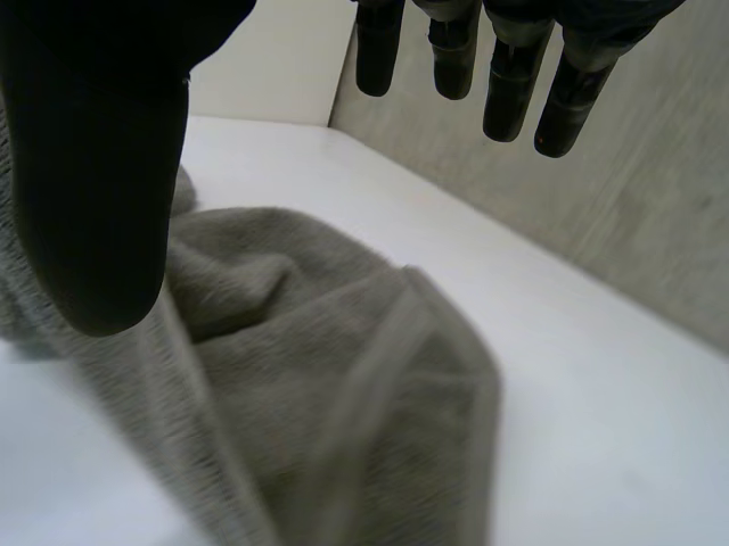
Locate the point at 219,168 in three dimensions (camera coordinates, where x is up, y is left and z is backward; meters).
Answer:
(0.123, 0.172, -0.547)

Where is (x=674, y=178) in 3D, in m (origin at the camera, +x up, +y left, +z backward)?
(0.113, -0.387, -0.547)

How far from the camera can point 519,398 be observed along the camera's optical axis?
1.116ft

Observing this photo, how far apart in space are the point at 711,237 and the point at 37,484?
0.666 meters

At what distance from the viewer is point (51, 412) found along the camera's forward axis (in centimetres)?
21.9

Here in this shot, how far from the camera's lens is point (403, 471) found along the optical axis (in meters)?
0.246

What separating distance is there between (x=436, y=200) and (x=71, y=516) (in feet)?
2.051

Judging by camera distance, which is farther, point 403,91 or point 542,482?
point 403,91

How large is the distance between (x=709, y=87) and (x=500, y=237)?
0.295 metres

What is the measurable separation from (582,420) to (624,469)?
42 mm

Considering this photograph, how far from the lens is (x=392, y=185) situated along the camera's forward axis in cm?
71.2

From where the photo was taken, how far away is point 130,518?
0.189 metres

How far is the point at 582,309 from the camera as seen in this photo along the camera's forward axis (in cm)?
52.5

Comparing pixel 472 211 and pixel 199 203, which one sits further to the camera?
pixel 472 211

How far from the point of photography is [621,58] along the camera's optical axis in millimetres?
568

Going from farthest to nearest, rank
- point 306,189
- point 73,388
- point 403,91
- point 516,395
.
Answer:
point 403,91 → point 306,189 → point 516,395 → point 73,388

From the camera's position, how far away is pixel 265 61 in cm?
78.5

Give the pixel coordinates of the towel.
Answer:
(330, 377)
